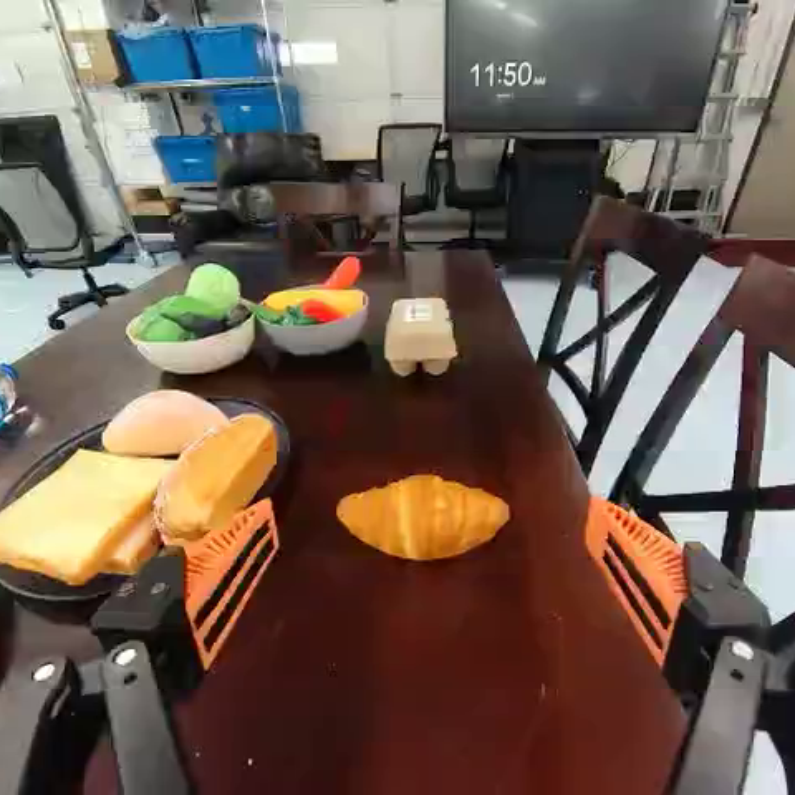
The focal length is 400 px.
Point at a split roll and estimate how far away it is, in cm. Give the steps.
Pixel: (217, 477)
Opposite edges: (159, 534), (270, 423)
Apparent span = √((270 - 159)² + (534 - 423)²) = 157 px
Physical span ≈ 12.8 cm
Depth = focal length · physical span / apparent span = 400 · 12.8 / 157 = 32.6 cm
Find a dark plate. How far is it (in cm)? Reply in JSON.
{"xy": [35, 582], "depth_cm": 29.5}
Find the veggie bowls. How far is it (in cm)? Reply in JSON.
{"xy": [196, 351], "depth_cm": 52.0}
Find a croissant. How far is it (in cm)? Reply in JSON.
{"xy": [423, 519], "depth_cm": 31.1}
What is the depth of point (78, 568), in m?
0.281
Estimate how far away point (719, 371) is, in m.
1.961
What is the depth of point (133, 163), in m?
3.059
